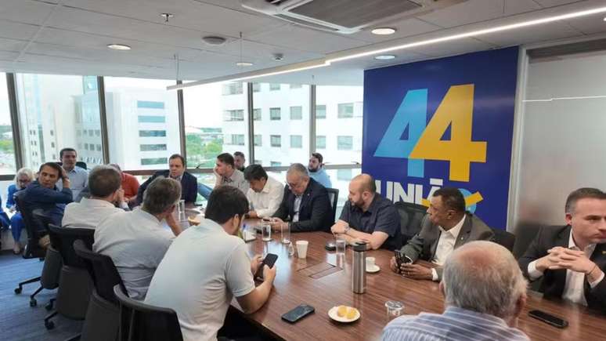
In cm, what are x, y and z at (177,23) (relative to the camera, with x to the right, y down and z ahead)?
(-105, -124, 296)

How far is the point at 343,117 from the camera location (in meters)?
7.32

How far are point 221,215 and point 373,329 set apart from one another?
870 millimetres

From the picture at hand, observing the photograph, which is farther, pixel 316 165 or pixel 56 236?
pixel 316 165

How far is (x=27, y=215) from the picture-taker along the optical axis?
3.38 meters

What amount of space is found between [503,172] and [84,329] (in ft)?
13.6

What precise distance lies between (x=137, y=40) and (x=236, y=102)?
3427 mm

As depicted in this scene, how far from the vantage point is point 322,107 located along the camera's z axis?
739 cm

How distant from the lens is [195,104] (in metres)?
6.50

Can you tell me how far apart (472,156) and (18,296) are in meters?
5.25

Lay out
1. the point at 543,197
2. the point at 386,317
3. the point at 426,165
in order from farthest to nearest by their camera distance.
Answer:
the point at 426,165 → the point at 543,197 → the point at 386,317

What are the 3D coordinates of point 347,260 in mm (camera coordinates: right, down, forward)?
(288, 586, 2291)

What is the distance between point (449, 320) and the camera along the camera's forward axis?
1018mm

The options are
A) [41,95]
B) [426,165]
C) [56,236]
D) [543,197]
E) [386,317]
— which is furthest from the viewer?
[41,95]

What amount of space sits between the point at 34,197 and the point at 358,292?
3494mm

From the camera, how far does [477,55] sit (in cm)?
409

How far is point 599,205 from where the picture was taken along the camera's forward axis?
5.85 feet

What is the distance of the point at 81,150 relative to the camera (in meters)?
5.96

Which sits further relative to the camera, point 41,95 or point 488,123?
point 41,95

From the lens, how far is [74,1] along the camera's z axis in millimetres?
2477

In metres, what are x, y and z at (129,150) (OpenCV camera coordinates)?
(-3.02, -0.35, 6.12)

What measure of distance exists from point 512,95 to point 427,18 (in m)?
1.72

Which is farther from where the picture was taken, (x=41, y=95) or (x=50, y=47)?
(x=41, y=95)
